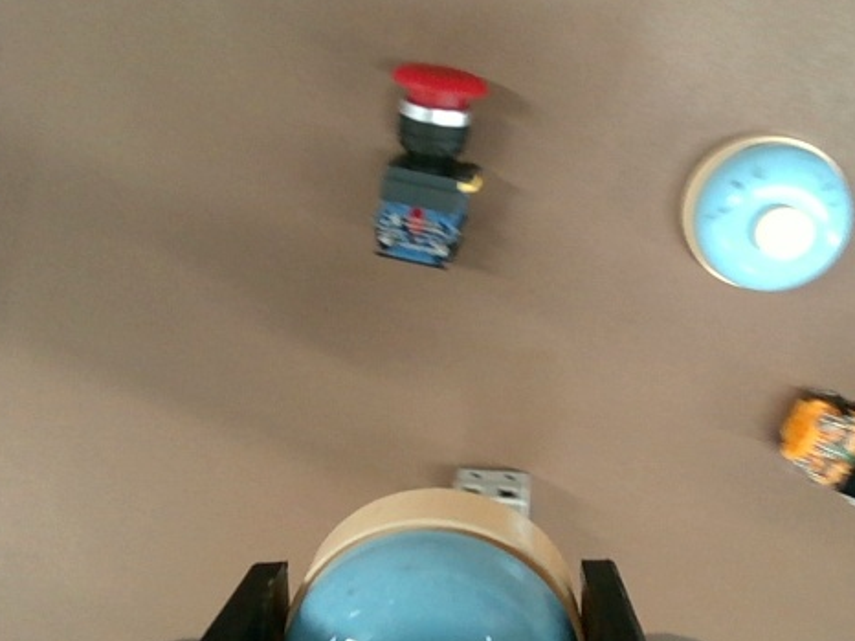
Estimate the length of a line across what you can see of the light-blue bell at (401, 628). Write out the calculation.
Real size ≈ 5.7 cm
Endpoints: (287, 628), (580, 628)
Size in the image = 580 − 287 = 293 px
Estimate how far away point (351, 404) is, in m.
0.366
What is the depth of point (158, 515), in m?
0.412
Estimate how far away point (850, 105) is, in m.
0.281
